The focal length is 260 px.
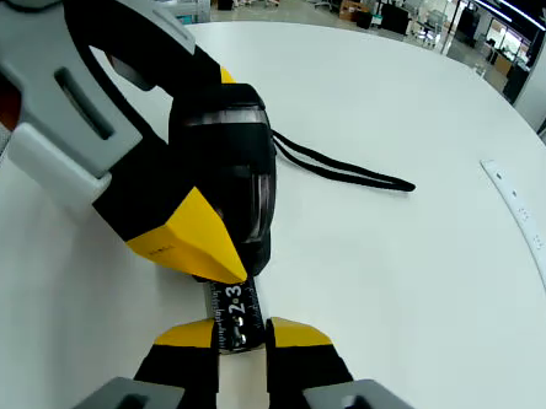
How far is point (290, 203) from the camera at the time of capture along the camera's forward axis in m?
0.176

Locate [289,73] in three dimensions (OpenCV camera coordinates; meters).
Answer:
(0.024, -0.163, 0.295)

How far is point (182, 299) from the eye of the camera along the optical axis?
0.129 m

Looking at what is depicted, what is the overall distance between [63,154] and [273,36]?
441 millimetres

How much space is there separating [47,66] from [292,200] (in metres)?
0.157

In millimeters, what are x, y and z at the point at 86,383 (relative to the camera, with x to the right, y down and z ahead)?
(-96, 98, 87)

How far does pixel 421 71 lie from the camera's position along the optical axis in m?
0.412

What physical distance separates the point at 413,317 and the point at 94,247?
0.683 ft

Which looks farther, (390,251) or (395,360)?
(390,251)

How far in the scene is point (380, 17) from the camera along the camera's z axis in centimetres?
323.5

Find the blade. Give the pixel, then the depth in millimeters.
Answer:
(235,318), 117 millimeters

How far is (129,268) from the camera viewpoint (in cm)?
13.3

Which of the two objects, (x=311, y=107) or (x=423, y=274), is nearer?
(x=423, y=274)

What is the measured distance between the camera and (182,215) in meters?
0.077

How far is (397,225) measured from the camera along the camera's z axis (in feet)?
0.585

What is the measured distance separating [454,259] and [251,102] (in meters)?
0.187

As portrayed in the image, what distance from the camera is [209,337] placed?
0.085 m

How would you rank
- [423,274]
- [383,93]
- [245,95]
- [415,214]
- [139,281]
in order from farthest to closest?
[383,93] > [415,214] > [423,274] > [139,281] > [245,95]
